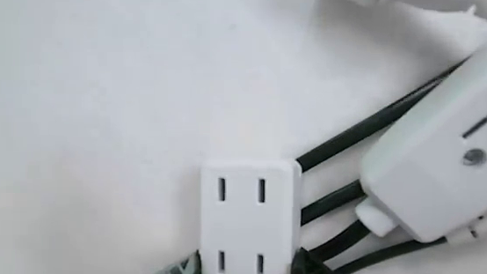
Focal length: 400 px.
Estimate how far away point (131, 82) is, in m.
0.14
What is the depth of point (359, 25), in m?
0.12
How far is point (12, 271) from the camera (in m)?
0.16
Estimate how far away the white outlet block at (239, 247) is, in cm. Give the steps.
Actual size ≈ 3.0 cm
Edges: (200, 247), (296, 249)
Apparent size = √((296 − 200)² + (249 − 247)²) = 96 px
Distance from the camera = focal length × actual size / apparent size = 400 × 3.0 / 96 = 12.5 cm
